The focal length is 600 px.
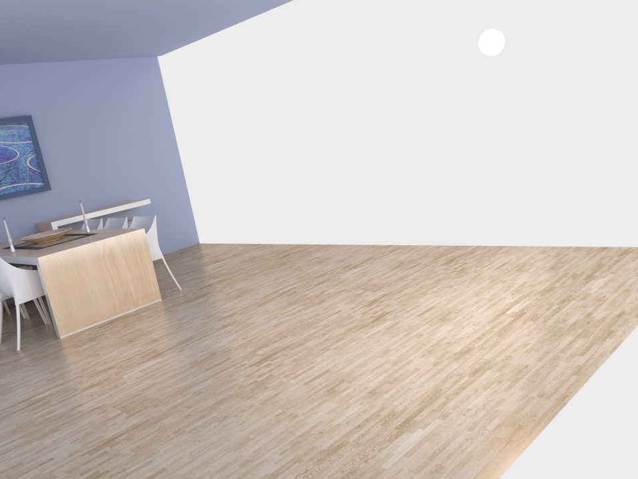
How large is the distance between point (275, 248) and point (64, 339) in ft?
9.55

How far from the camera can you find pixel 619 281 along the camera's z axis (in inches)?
154

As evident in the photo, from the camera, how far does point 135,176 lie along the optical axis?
8065 millimetres

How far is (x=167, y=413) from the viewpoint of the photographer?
319 centimetres

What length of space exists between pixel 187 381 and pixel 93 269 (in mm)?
2142

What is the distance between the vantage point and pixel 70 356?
14.8 ft

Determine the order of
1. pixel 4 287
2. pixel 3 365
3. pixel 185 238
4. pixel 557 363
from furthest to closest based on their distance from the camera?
pixel 185 238 → pixel 4 287 → pixel 3 365 → pixel 557 363

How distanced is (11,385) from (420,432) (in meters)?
3.01

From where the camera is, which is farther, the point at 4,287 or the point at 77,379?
the point at 4,287

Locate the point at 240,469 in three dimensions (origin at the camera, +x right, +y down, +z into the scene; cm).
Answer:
(-33, 97, 251)

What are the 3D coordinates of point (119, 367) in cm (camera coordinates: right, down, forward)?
(-136, 87, 406)

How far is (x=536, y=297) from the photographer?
3896 millimetres

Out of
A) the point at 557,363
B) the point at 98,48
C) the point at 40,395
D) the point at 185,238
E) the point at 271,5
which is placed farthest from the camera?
the point at 185,238

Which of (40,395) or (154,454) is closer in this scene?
(154,454)

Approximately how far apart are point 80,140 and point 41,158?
594 millimetres

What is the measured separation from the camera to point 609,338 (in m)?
3.09

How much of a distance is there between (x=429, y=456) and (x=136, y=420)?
1633 mm

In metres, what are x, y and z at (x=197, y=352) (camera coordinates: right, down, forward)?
(-0.83, 0.77, 4.06)

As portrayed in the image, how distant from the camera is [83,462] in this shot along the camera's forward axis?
2816 millimetres

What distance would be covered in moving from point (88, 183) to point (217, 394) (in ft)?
16.9

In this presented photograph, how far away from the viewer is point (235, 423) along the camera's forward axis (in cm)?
293

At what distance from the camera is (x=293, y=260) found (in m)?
6.39

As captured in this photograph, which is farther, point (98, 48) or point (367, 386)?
point (98, 48)
